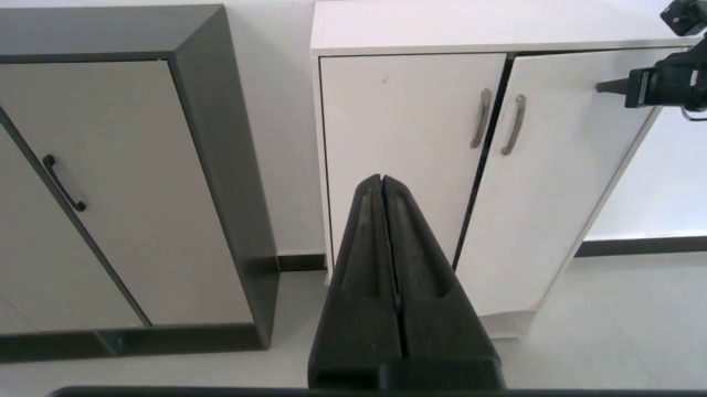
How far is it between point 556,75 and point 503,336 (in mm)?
666

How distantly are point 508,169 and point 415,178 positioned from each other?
14.1 cm

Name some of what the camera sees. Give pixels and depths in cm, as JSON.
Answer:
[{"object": "cabinet", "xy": [443, 22], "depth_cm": 49.6}]

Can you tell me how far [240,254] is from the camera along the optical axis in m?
0.66

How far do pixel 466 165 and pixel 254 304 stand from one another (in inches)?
19.90

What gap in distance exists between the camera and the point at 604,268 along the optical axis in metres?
1.04

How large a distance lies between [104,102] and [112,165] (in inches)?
3.93

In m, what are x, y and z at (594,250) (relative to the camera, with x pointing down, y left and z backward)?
(0.141, -0.740, -1.094)

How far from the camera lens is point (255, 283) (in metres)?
0.77

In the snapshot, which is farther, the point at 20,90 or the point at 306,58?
the point at 306,58

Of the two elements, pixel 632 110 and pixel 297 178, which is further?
pixel 297 178

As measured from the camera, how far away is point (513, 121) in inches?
19.47

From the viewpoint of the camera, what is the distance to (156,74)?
423mm

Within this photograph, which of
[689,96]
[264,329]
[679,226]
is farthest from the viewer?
[679,226]

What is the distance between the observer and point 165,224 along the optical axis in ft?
1.91

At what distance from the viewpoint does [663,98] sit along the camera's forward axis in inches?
15.11

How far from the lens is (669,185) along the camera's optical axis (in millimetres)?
977

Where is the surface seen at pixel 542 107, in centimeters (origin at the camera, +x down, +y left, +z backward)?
(-12.9, -25.7, -48.3)
